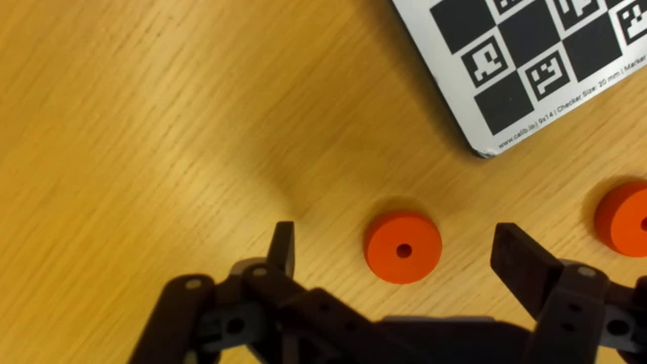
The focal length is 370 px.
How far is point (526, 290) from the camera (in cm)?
13.3
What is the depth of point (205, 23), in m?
0.152
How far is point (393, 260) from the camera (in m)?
0.172
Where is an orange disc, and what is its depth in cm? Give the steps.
Position in the image: (403, 243)
Edges: (364, 247), (441, 247)
Apparent size = 441 - 364 = 77 px
Physical size ~ 3.5 cm
Distance = focal length * physical size / apparent size = 370 * 3.5 / 77 = 16.8 cm
